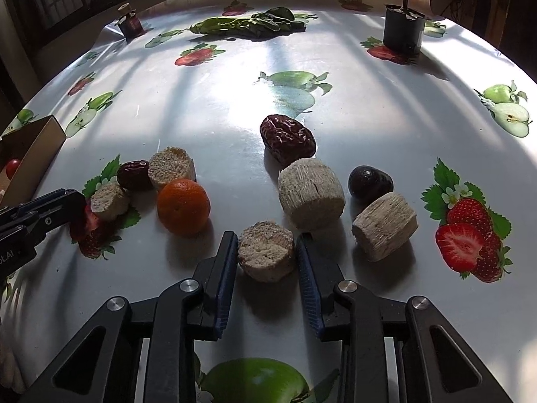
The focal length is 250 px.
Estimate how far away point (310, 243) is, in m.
0.106
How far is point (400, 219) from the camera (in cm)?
10.3
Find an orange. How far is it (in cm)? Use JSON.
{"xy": [182, 202], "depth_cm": 12.6}
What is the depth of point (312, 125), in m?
0.188
